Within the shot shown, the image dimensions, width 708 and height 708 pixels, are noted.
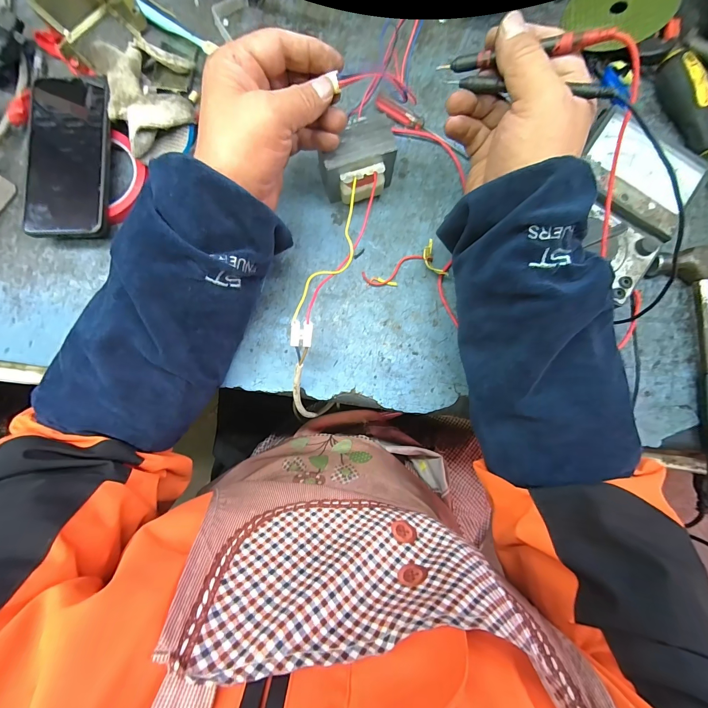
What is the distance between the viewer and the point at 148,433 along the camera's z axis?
0.26 m

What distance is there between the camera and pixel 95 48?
1.140 feet

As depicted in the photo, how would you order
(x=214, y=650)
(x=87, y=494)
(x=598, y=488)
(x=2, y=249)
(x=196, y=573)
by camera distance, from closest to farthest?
(x=214, y=650)
(x=196, y=573)
(x=87, y=494)
(x=598, y=488)
(x=2, y=249)

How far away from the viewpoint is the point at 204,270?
0.758ft

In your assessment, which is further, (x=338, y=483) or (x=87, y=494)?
(x=338, y=483)

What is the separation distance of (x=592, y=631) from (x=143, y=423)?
33.7 centimetres

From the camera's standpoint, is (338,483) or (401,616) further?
(338,483)

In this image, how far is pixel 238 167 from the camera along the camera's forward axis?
0.22 m

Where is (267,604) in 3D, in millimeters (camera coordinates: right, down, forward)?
(-44, 128, 168)

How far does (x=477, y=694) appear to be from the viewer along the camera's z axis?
0.15 m

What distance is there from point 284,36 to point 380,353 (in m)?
0.25

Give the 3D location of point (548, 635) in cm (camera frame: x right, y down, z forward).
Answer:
(12.0, 17.3, 20.2)

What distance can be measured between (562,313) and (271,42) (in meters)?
0.27

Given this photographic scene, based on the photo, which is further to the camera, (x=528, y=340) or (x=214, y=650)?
(x=528, y=340)

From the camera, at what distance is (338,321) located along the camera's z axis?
0.33 m

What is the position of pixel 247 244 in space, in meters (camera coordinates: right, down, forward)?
(-0.079, -0.081, 0.242)

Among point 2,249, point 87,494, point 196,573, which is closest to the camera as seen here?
point 196,573

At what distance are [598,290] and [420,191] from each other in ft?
0.66

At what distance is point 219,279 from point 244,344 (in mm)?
95

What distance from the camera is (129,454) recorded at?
254 millimetres

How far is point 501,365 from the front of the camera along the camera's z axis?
9.60 inches

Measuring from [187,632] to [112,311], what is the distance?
209mm

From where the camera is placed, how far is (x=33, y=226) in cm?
31.4
